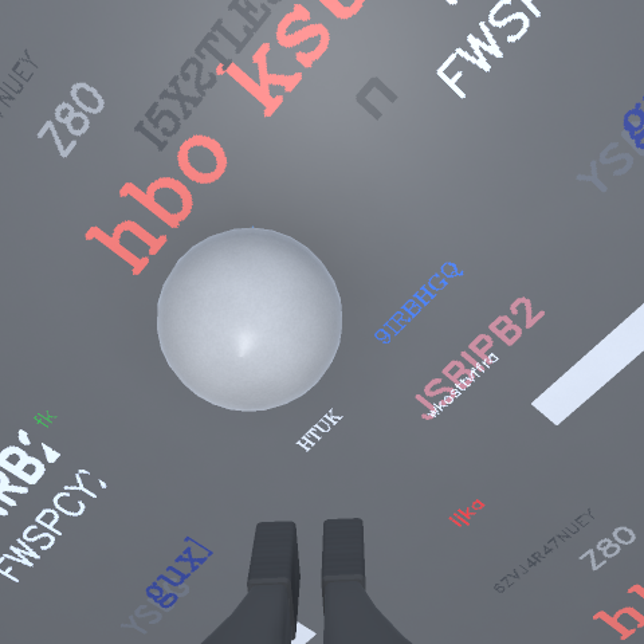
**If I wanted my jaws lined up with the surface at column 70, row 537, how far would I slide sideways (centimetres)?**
To line the gripper up with the surface at column 70, row 537, it needs to move 10.6 centimetres to the left.

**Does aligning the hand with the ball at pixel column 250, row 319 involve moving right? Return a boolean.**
False

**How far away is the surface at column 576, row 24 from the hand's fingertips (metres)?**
The surface at column 576, row 24 lies roughly 0.176 metres from the fingertips.

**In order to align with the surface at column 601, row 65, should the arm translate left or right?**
To reach the surface at column 601, row 65, the hand has to go right.

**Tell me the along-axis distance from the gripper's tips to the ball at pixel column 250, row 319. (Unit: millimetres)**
The axial distance from the jaws to the ball at pixel column 250, row 319 is 82 millimetres.

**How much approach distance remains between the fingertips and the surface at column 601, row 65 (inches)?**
The approach-axis offset between the TCP and the surface at column 601, row 65 is 5.4 inches.

